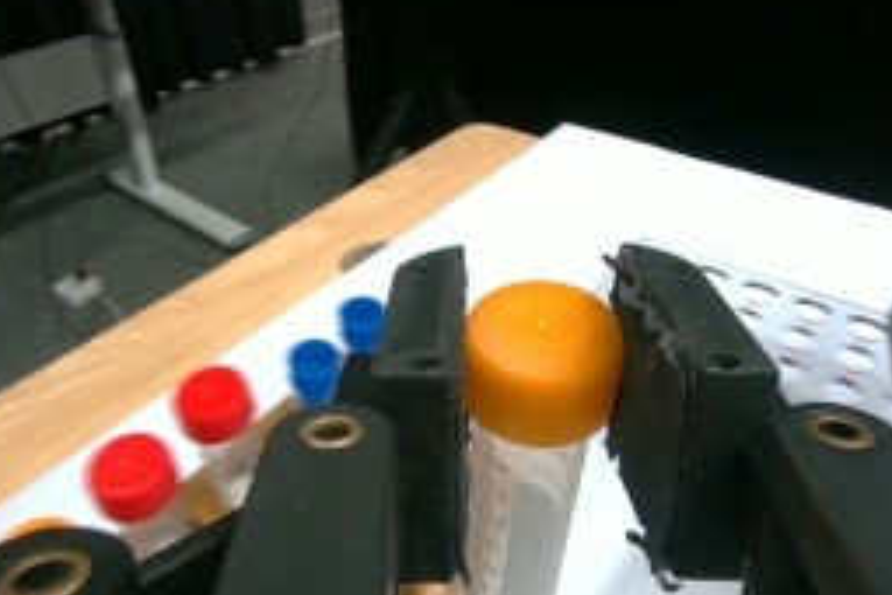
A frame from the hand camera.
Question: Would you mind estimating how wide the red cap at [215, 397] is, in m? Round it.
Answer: 0.02 meters, roughly.

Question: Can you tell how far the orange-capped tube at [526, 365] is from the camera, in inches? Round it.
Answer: Depth: 3 inches.

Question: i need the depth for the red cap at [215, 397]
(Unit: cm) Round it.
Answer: Roughly 21 centimeters from the viewpoint.

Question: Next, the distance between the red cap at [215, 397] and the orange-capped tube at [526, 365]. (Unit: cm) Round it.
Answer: Somewhere around 14 centimeters.

